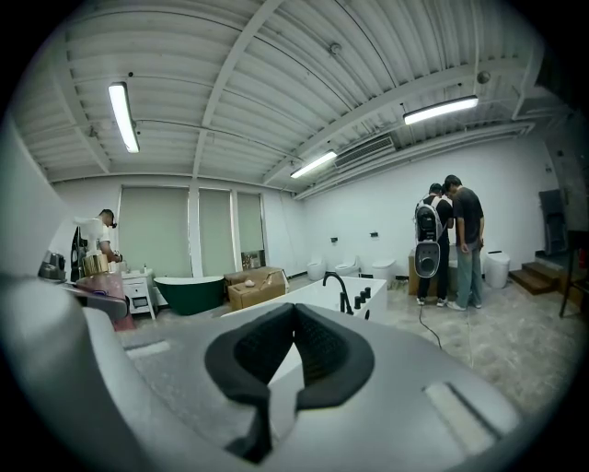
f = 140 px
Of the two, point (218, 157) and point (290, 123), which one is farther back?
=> point (218, 157)
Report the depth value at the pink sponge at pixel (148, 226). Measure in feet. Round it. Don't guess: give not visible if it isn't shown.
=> not visible
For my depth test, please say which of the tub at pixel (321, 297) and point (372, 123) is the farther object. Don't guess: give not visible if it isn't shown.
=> point (372, 123)
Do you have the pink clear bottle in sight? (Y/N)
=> N.
